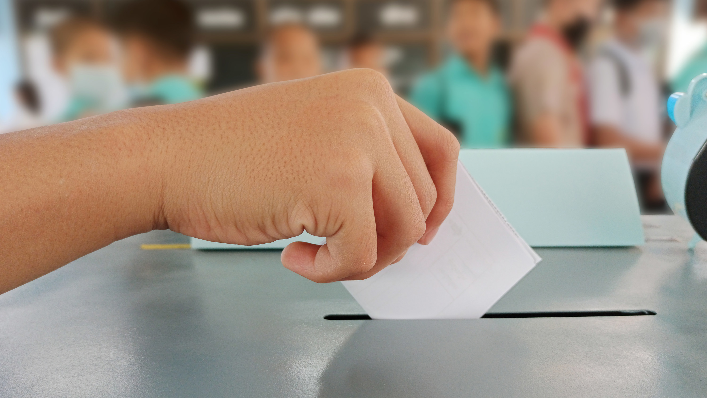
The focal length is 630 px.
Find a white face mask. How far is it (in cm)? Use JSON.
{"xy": [98, 86], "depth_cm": 128.1}
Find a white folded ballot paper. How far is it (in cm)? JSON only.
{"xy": [452, 264], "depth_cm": 26.7}
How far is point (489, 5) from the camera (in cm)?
109.5
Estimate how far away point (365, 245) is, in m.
0.216
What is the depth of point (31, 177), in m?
0.212
